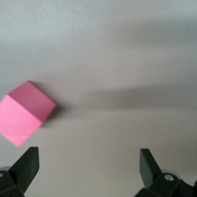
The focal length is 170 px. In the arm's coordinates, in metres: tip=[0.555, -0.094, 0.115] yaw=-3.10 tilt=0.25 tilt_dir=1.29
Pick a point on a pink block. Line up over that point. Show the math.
Pink block: pixel (20, 113)
Going straight down, the gripper lands at: (99, 106)
Gap right in the picture ≈ -0.101 m
Gap up in the picture ≈ 0.013 m, after correcting for the viewing angle (in raw pixels, the point is below the landing spot)
Picture right, in the arm's axes = (cos(yaw), sin(yaw)) = (cos(-3.10), sin(-3.10)) = (-0.999, -0.042)
Picture up, in the arm's axes = (-sin(yaw), cos(yaw)) = (0.042, -0.999)
Move = gap right · picture right + gap up · picture up = -0.101 · (-0.999, -0.042) + 0.013 · (0.042, -0.999) = (0.101, -0.009) m
Target = tip + move = (0.555, -0.094) + (0.101, -0.009) = (0.656, -0.103) m
Distance to move = √(0.101² + (-0.009)²) = 0.101 m
Lined up already (within 0.02 m)? 0.101 ≥ 0.02, so no
